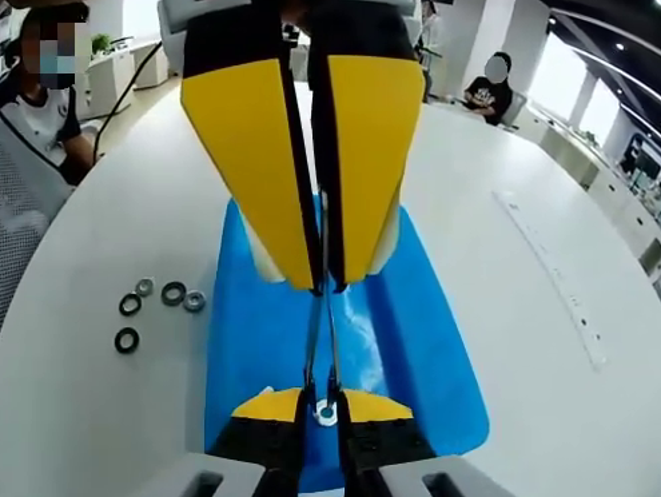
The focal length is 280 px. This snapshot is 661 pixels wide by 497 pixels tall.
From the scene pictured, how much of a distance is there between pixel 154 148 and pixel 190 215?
0.173 meters

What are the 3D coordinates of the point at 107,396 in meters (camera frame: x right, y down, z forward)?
(-0.135, 0.087, 0.113)

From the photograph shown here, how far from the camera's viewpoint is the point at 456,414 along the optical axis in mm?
112

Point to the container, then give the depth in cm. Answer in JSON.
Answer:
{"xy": [417, 340], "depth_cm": 15.9}

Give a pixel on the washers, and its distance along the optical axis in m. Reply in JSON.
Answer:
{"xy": [174, 293], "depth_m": 0.175}

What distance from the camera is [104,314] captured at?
0.490ft

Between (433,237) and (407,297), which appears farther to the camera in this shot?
(433,237)

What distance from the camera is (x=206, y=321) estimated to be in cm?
16.6

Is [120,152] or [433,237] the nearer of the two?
[433,237]

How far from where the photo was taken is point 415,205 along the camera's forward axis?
0.991 ft

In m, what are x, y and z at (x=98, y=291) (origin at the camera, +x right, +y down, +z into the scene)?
(-0.177, 0.030, 0.160)

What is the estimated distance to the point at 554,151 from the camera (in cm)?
211.6

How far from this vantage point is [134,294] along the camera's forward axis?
16.6 cm

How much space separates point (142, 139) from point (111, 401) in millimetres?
367

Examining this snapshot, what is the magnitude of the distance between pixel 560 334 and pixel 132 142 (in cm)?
59.0

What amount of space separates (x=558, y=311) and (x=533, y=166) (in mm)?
519

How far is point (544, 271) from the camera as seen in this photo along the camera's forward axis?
268 mm

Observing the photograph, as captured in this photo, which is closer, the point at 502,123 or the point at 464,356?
the point at 464,356

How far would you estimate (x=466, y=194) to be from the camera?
13.70 inches
